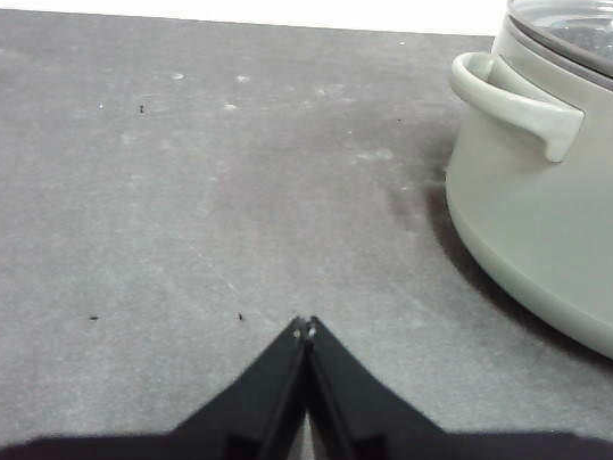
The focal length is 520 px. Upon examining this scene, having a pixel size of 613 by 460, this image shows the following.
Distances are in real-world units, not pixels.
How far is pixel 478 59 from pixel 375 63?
37.2 centimetres

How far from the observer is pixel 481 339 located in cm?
27.9

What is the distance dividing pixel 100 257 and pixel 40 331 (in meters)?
0.058

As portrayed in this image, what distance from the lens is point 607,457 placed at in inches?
2.12

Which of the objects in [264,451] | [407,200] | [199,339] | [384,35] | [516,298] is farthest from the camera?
[384,35]

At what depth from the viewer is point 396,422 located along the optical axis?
0.081m

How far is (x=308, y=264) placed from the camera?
313mm

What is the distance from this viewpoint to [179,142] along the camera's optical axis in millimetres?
415

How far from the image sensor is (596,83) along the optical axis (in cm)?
21.4

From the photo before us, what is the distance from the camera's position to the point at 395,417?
0.270ft

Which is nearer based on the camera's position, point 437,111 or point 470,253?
point 470,253

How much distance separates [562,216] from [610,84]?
0.197 feet

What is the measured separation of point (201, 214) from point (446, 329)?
0.558ft

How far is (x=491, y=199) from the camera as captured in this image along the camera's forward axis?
273mm

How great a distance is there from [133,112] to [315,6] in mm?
368

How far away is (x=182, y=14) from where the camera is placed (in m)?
0.688

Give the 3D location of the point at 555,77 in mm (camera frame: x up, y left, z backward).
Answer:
(67, -110, -230)

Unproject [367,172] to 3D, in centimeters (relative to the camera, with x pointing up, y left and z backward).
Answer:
(4.6, -4.9, -41.0)

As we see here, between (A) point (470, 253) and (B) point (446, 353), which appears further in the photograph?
(A) point (470, 253)

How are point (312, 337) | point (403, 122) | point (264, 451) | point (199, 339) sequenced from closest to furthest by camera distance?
point (264, 451) → point (312, 337) → point (199, 339) → point (403, 122)

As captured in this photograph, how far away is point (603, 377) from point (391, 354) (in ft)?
0.357

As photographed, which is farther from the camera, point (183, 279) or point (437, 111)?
point (437, 111)

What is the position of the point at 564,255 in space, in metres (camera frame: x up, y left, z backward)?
(-0.012, -0.121, -0.243)
